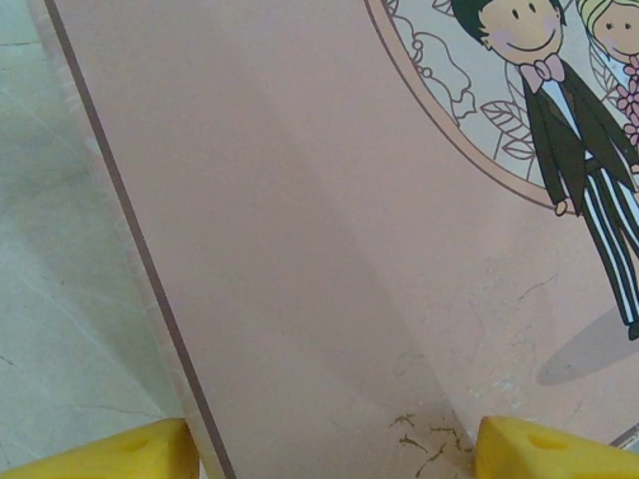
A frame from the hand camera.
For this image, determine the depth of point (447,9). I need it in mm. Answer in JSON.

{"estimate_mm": 113}

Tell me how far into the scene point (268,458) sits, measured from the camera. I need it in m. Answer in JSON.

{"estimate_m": 0.083}

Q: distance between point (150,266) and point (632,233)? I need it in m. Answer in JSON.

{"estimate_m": 0.109}

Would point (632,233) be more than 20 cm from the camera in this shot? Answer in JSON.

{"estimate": false}

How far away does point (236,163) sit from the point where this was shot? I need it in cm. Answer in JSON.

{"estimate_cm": 9.1}

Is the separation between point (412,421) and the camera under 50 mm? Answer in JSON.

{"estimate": false}

